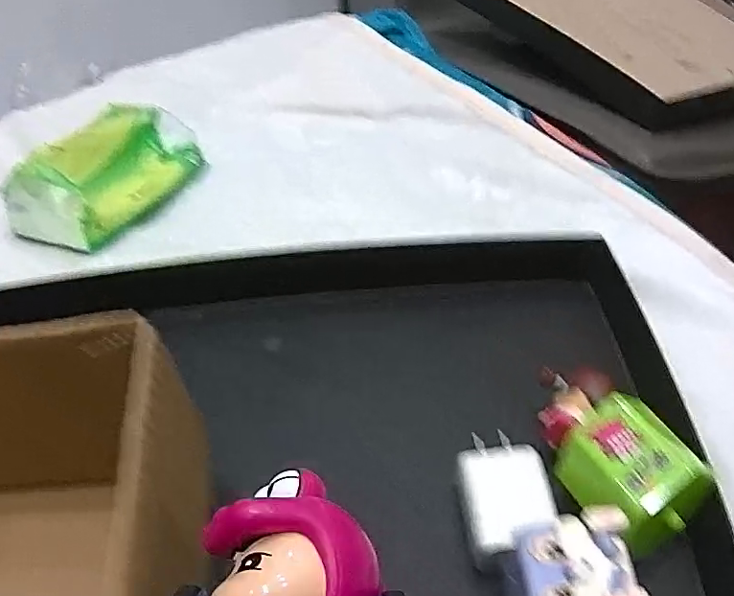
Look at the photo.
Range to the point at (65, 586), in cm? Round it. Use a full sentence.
Along the camera's viewing axis, the point at (65, 586) is 26 centimeters out.
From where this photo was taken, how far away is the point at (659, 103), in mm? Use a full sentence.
From the viewpoint of this photo, the point at (659, 103) is 575 millimeters away.
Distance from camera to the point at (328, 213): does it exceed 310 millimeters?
Yes.
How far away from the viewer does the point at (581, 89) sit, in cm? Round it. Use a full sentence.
The z-distance from the camera to the point at (581, 89) is 67 centimeters.
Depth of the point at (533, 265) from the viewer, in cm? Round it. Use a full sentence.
The range from the camera to the point at (533, 265) is 40 centimeters.
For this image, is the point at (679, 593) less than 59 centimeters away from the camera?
Yes.
